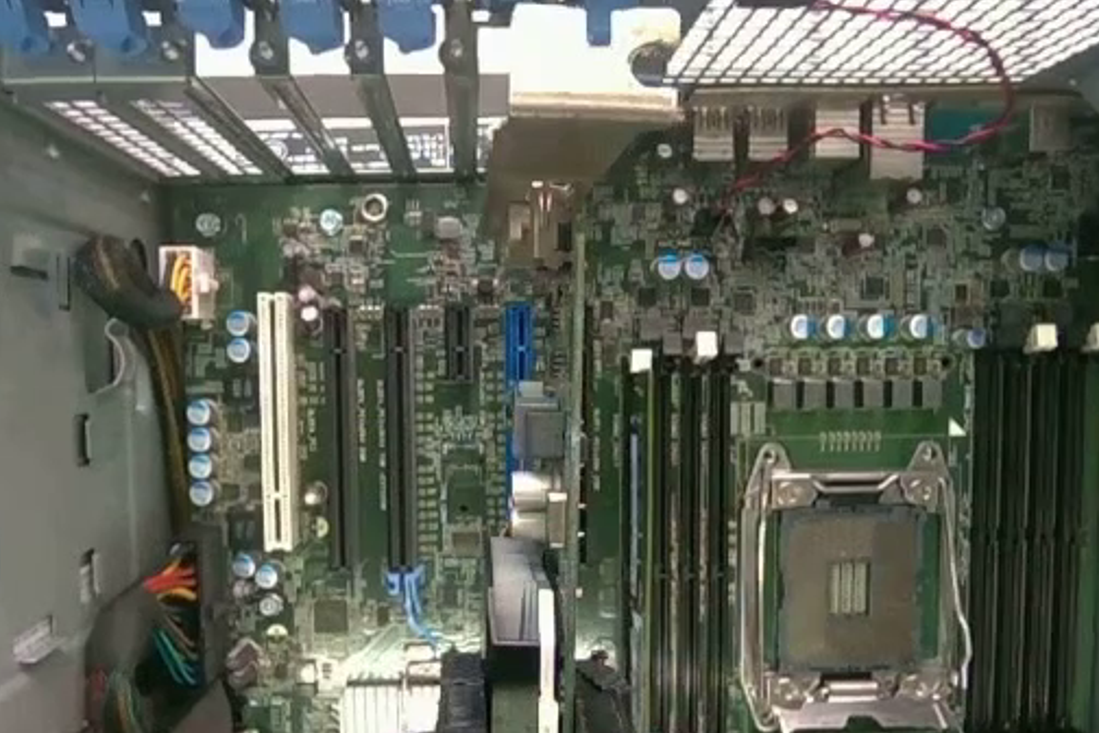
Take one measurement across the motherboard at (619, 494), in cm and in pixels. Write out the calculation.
Real size: about 31.0 cm
Edges: (190, 494), (1089, 494)
Size in the image = 1089 - 190 = 899 px
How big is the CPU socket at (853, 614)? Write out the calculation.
Real size: about 8.4 cm
Edges: (851, 473), (855, 717)
Size in the image = sqrt((855 - 851)^2 + (717 - 473)^2) = 244 px
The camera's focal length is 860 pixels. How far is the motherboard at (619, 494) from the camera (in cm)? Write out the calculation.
Depth = focal length * real size / size in the image = 860 * 31.0 / 899 = 29.7 cm
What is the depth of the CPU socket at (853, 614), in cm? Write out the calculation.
Depth = focal length * real size / size in the image = 860 * 8.4 / 244 = 29.6 cm
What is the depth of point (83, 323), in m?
0.239
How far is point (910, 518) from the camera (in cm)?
29.9
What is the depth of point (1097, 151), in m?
0.293
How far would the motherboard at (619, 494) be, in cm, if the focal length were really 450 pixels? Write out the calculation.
Depth = focal length * real size / size in the image = 450 * 31.0 / 899 = 15.5 cm
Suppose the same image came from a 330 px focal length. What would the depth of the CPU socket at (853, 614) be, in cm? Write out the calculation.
Depth = focal length * real size / size in the image = 330 * 8.4 / 244 = 11.4 cm
